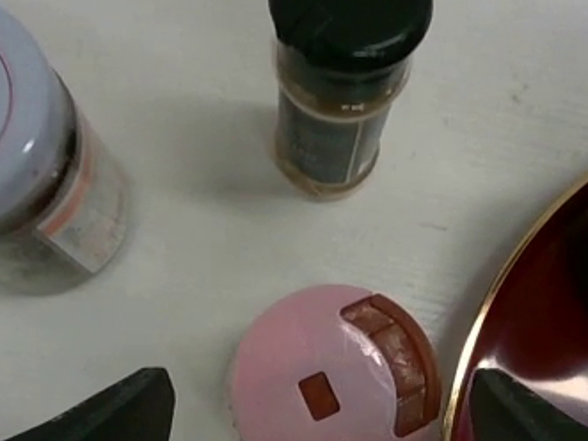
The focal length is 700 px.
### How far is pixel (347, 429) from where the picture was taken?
0.144 m

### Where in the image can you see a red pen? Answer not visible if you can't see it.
not visible

